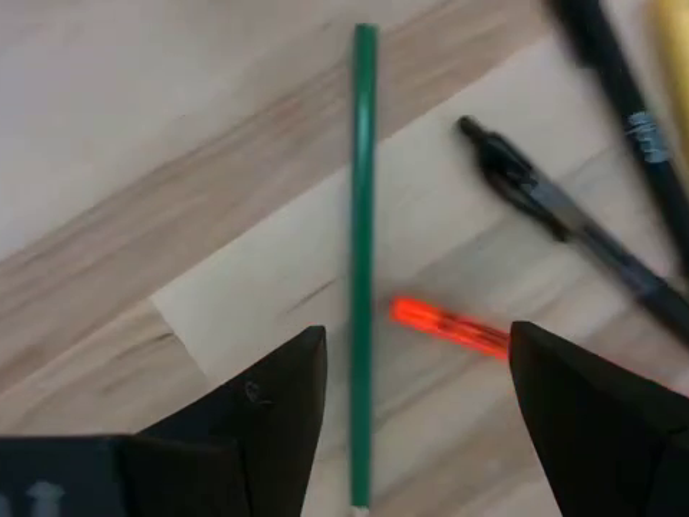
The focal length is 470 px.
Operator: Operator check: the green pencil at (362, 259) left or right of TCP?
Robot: left
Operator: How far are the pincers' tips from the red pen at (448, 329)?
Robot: 4.7 centimetres
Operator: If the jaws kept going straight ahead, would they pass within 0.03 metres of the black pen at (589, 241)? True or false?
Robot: false
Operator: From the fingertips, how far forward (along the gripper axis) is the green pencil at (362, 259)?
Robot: 4.6 centimetres
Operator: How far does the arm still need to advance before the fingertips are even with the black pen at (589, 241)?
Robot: 5.3 centimetres
